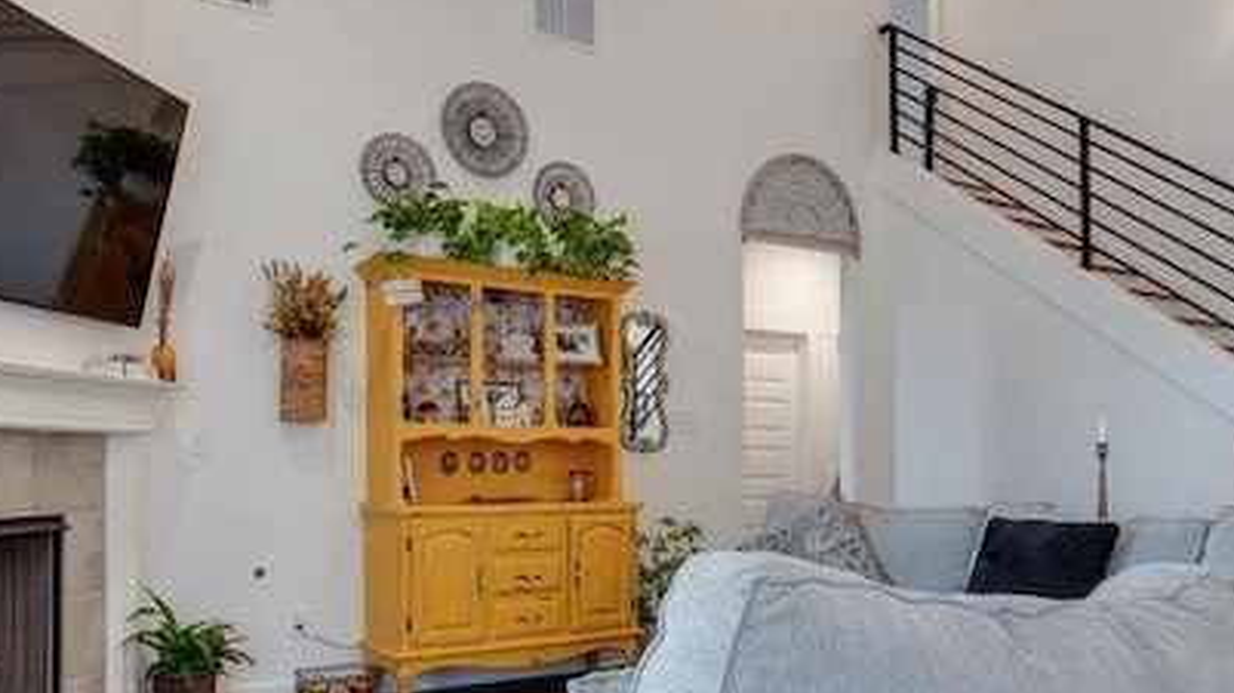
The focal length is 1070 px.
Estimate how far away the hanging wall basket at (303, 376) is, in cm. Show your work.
Edges: (303, 338), (303, 424)
Physical size ≈ 34.8 cm
Size in the image = 424 − 338 = 86 px
Depth = focal length × physical size / size in the image = 1070 × 34.8 / 86 = 433.0 cm
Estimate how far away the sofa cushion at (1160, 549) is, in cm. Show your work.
Edges: (1115, 548), (1207, 534)
Physical size ≈ 33.0 cm
Size in the image = √((1207 − 1115)² + (548 − 534)²) = 93 px
Depth = focal length × physical size / size in the image = 1070 × 33.0 / 93 = 379.7 cm
